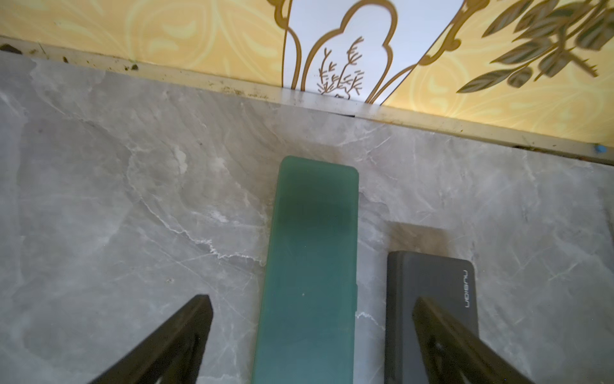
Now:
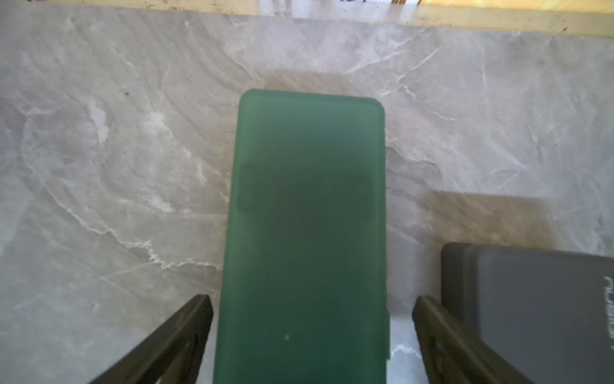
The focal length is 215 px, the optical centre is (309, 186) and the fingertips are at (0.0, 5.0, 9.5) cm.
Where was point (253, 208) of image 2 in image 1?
[286, 222]
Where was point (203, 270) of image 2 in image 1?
[245, 260]
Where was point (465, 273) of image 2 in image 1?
[397, 266]
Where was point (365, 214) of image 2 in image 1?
[346, 230]
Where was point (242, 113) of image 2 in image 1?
[281, 168]
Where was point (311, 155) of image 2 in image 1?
[319, 195]
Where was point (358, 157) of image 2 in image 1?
[344, 198]
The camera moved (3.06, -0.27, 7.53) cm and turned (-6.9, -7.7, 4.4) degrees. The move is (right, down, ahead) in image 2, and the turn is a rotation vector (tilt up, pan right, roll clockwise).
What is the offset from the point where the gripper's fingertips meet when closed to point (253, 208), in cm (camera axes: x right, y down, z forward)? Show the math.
In image 1: (286, 222)
Lens distortion: small
Without the rotation = (286, 222) rotated by (6.9, 7.7, -4.4) degrees = (317, 196)
Parallax in x = 317 − 253 = 64 px
Pixels from centre = 317 − 309 = 8 px
Depth = (focal length × move right − pixels from centre × move ahead) / parallax = (215 × 3.06 − 8 × 7.53) / 64 = (657.9 − 60.24) / 64 = 597.66 / 64 = 9.3 cm
Right of the camera = (x − centre x) × depth / focal length = (253 − 309) × 9.3 / 215 = -2.4 cm
Down from the camera = (y − centre y) × depth / focal length = (208 − 186) × 9.3 / 215 = 1.0 cm
From the fingertips = (right, down, depth) − fingertips = (-2.4, 1.0, 9.3) − (0.0, 5.0, 9.5) = (-2.4, -4.0, -0.2) cm
Between the fingers? no
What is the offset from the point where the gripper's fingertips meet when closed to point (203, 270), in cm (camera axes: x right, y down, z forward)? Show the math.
In image 1: (245, 260)
Lens distortion: small
Without the rotation = (245, 260) rotated by (6.9, 7.7, -4.4) degrees = (281, 234)
Parallax in x = 281 − 203 = 78 px
Pixels from centre = 281 − 309 = -28 px
Depth = (focal length × move right − pixels from centre × move ahead) / parallax = (215 × 3.06 − (-28) × 7.53) / 78 = (657.9 − (-210.84)) / 78 = 868.74 / 78 = 11.1 cm
Right of the camera ≈ -5.5 cm
Down from the camera ≈ 4.1 cm
From the fingertips = (right, down, depth) − fingertips = (-5.5, 4.1, 11.1) − (0.0, 5.0, 9.5) = (-5.5, -0.9, 1.6) cm
Between the fingers? no
